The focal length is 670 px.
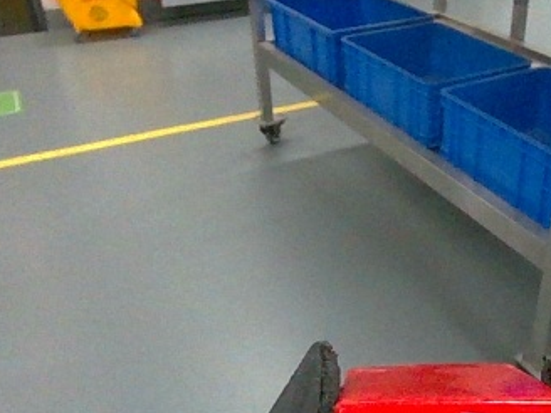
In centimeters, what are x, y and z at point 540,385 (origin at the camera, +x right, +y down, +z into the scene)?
(3.7, 2.5, 9.0)

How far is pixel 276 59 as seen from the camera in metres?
2.257

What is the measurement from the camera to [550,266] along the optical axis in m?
1.192

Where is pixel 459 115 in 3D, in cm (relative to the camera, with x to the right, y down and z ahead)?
(39.4, -19.7, 141.9)

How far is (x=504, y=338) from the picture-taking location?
155.2 centimetres

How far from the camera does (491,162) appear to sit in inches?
53.41

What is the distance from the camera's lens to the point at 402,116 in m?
1.646

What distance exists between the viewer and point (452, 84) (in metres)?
1.530

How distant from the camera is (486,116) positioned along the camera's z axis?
1.340m

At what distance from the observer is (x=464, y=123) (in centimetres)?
141.3

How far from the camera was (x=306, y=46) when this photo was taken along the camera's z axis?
2.071 meters
